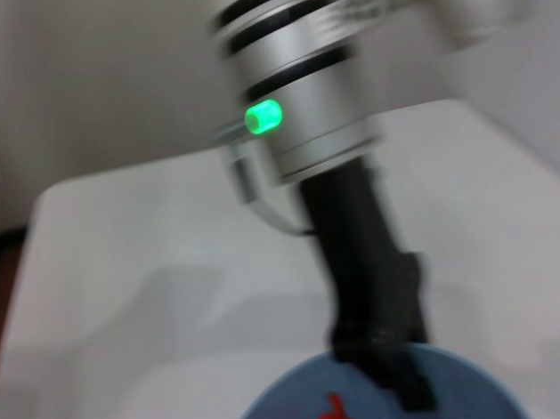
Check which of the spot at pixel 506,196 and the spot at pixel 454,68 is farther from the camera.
the spot at pixel 454,68
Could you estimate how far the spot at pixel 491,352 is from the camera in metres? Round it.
0.41 m
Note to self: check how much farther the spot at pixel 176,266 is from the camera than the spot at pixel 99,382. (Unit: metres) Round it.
0.11 m
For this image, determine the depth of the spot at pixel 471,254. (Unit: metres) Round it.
0.50 m
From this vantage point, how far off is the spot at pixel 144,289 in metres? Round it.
0.52 m
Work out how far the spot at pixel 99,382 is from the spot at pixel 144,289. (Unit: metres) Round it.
0.11 m
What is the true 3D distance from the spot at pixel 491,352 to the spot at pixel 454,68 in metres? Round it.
0.50 m
